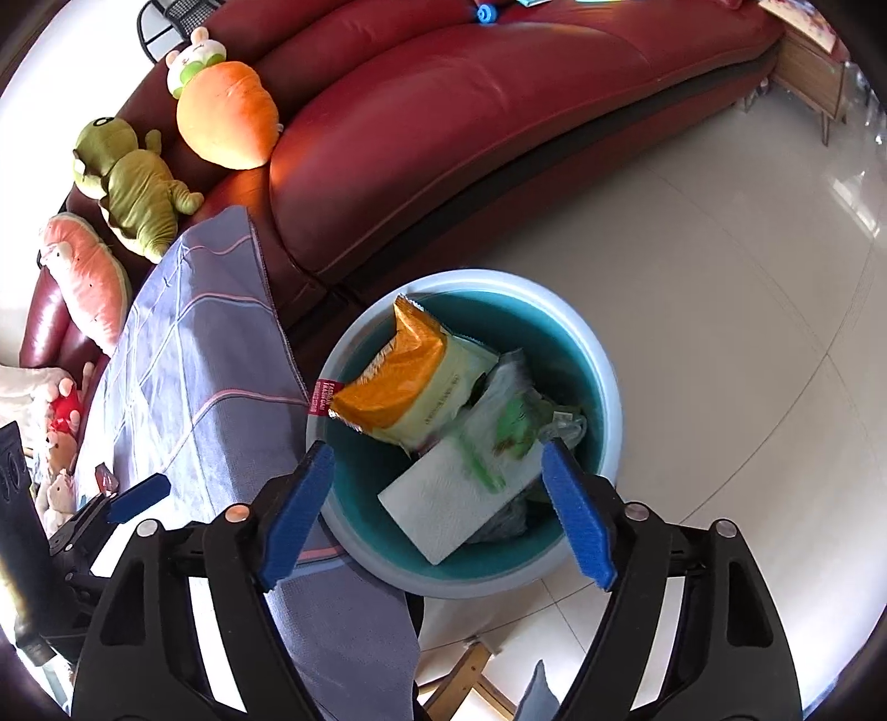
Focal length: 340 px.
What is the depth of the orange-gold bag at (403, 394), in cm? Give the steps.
Physical span: about 9.6 cm
Endpoints: (376, 438), (446, 330)
Span in pixels = sqrt((446 - 376)^2 + (438 - 330)^2) = 129 px
Distance from the camera = focal length * physical span / span in pixels = 340 * 9.6 / 129 = 25.3 cm
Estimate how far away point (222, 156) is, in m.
0.585
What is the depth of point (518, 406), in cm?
26.4
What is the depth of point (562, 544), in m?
0.166
